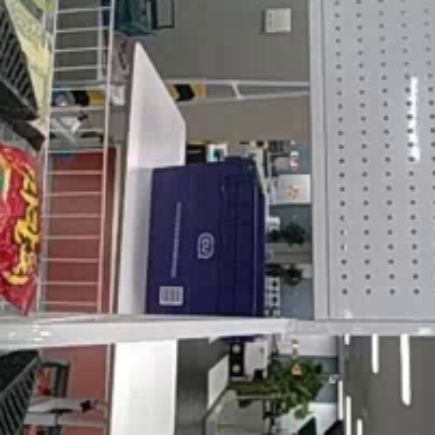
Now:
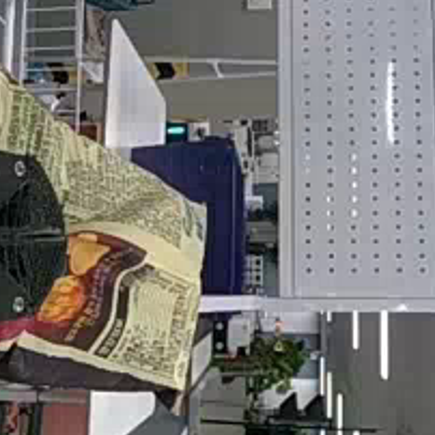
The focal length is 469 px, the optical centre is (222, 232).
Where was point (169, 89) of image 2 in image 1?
[188, 111]
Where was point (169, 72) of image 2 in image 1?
[188, 94]
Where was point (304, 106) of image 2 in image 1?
[337, 123]
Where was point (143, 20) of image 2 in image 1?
[163, 43]
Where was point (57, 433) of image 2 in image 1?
out of view
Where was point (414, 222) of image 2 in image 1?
out of view
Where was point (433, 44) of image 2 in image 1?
out of view
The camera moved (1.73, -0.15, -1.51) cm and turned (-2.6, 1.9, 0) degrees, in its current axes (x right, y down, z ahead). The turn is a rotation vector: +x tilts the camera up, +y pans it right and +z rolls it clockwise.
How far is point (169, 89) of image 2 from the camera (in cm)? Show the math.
In image 1: (188, 111)
Lens distortion: small
Without the rotation = (188, 111) rotated by (2.6, -1.9, 0) degrees = (172, 88)
Parallax in x = 172 − 169 = 3 px, too small to triangulate
Estimated depth ≈ 257.0 cm
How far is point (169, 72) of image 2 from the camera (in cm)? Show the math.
In image 1: (188, 94)
Lens distortion: small
Without the rotation = (188, 94) rotated by (2.6, -1.9, 0) degrees = (172, 70)
Parallax in x = 172 − 169 = 3 px, too small to triangulate
Estimated depth ≈ 237.4 cm
